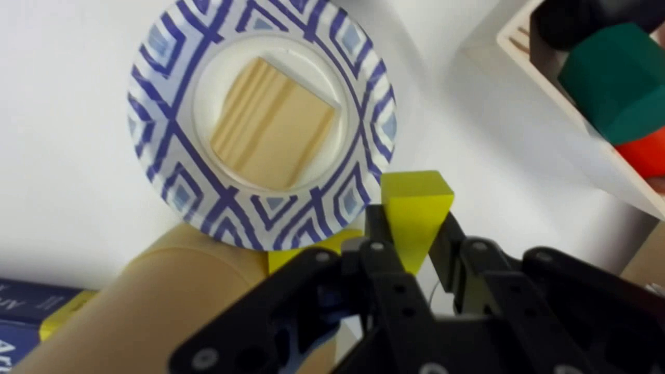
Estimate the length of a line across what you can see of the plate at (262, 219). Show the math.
Real span ≈ 14.7 cm
Edge pixels: (129, 125), (396, 125)
Span in pixels = 396 − 129 = 267 px
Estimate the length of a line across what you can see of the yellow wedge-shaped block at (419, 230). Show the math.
Real span ≈ 4.0 cm
Edge pixels: (416, 172), (421, 264)
Span in pixels = √((421 − 416)² + (264 − 172)²) = 92 px
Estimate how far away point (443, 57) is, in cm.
23.2
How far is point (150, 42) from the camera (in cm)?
20.0
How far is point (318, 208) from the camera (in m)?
0.229
